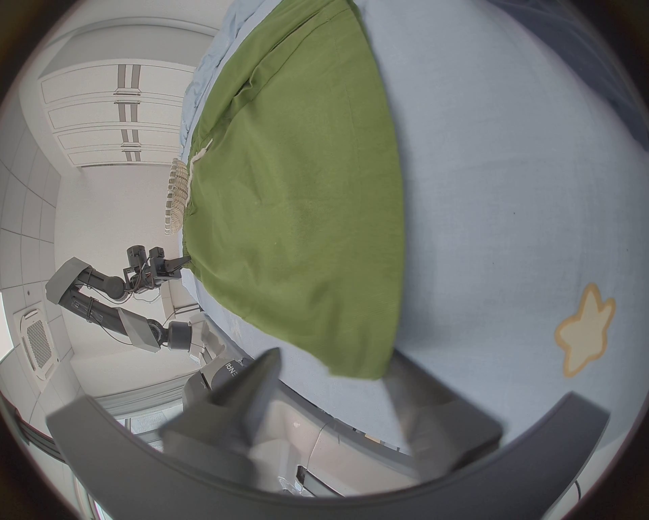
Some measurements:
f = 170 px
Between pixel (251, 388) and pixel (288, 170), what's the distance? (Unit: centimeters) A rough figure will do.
13 centimeters
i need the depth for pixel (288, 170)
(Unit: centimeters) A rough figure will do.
12 centimeters
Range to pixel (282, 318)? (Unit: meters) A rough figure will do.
0.14 meters
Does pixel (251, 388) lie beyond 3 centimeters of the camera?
yes
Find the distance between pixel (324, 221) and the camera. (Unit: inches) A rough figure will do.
4 inches
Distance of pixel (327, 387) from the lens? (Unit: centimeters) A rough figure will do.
12 centimeters
